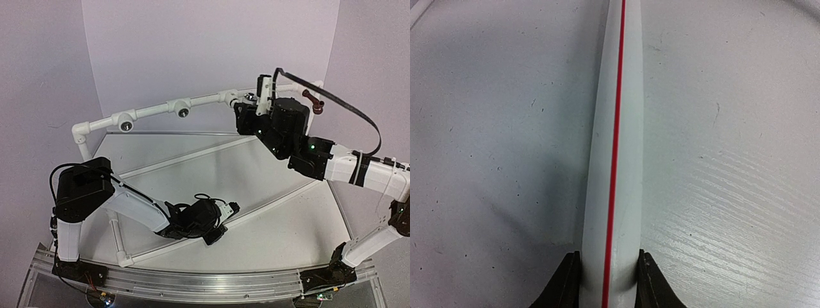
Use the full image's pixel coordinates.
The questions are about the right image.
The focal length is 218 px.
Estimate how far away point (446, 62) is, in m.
0.168
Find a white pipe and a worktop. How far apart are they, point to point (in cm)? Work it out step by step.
White pipe: pixel (624, 128), depth: about 11.3 cm
Worktop: pixel (730, 193), depth: about 10.4 cm
Offset across the image: about 6.7 cm
Depth offset = 11.3 - 10.4 = 0.9 cm
Distance = sqrt(offset across the image^2 + depth offset^2) = sqrt(6.7^2 + 0.9^2) = 6.8 cm
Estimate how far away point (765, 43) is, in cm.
14.2
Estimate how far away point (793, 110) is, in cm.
11.9
